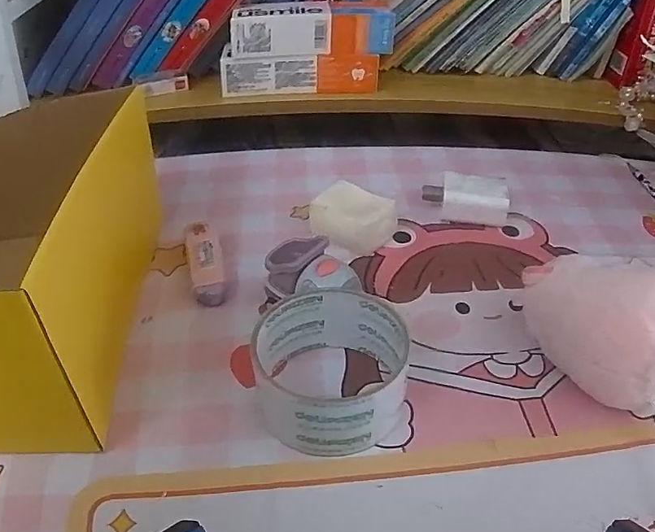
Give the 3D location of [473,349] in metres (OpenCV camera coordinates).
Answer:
(0.090, 0.051, 0.365)

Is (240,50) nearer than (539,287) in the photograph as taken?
No

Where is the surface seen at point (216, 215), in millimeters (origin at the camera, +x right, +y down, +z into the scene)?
(-88, -41, 479)

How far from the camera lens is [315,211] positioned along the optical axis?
0.442m

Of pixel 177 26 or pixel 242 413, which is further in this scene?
pixel 177 26

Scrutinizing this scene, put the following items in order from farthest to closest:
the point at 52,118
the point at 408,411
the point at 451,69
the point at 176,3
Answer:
the point at 451,69 → the point at 176,3 → the point at 52,118 → the point at 408,411

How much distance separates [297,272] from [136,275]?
116 mm

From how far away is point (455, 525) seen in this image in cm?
27.3

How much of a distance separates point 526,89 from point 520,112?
42 millimetres

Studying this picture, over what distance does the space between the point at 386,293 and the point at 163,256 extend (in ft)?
0.548

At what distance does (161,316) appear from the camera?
0.391 meters

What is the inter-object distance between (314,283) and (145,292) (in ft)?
0.427

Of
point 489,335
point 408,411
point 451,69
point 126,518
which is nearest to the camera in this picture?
point 126,518

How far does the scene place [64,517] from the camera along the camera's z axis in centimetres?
27.7

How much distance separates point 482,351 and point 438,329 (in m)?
0.032

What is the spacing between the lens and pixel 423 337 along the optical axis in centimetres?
37.2

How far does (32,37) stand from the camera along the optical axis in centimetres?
58.3

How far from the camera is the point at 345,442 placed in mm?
299

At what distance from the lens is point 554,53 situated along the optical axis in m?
0.610

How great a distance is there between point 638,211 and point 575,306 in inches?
9.44

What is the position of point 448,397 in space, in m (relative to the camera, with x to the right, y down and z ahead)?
(0.069, 0.074, 0.335)

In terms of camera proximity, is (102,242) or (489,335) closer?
(102,242)

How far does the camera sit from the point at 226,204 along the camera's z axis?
0.492 m
